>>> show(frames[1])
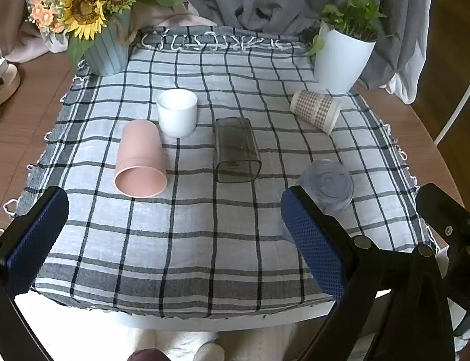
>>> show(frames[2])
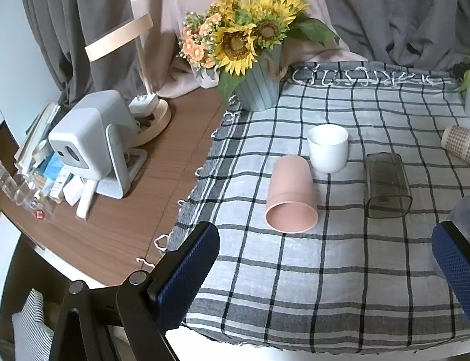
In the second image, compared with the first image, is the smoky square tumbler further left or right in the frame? Right
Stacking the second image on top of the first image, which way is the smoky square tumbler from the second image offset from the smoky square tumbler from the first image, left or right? Right
